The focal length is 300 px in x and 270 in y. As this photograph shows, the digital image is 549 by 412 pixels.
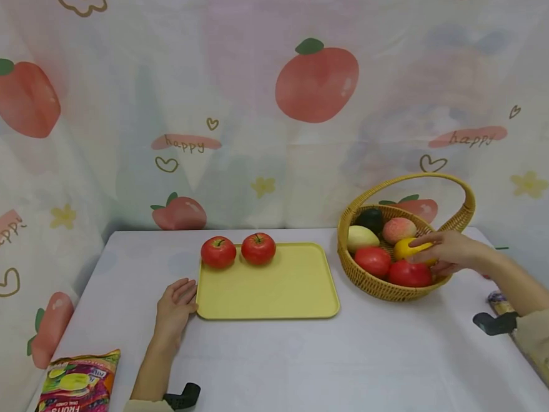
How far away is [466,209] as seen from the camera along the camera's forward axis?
660 millimetres

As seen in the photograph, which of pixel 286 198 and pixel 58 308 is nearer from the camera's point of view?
pixel 58 308

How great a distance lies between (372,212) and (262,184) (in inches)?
11.33

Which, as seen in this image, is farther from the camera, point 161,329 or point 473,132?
point 473,132

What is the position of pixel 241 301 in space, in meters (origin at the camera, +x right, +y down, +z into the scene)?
(-0.073, 0.229, 0.646)

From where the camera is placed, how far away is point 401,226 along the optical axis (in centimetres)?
77.1

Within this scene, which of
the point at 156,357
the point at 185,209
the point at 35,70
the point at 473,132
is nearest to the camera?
the point at 156,357

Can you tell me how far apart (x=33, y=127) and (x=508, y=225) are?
1.127m

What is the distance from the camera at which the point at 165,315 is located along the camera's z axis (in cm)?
53.6

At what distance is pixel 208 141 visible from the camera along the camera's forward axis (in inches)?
25.16

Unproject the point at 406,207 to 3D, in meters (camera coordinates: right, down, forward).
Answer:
(0.331, 0.004, 0.817)

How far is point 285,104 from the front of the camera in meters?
0.594

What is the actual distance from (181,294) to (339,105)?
0.542 m

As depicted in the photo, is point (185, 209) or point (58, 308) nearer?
point (58, 308)

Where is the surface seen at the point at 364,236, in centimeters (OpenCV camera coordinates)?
(20.6, 8.0, 73.8)

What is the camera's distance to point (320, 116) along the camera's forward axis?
0.623 metres

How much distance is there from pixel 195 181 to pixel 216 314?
0.344m

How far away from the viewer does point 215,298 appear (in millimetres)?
646

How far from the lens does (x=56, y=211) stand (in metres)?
0.596

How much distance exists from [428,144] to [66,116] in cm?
77.5

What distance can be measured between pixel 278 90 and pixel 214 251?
1.314 feet

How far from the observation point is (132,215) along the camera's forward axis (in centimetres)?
79.7

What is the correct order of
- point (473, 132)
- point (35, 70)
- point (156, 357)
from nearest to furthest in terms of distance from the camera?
1. point (156, 357)
2. point (35, 70)
3. point (473, 132)
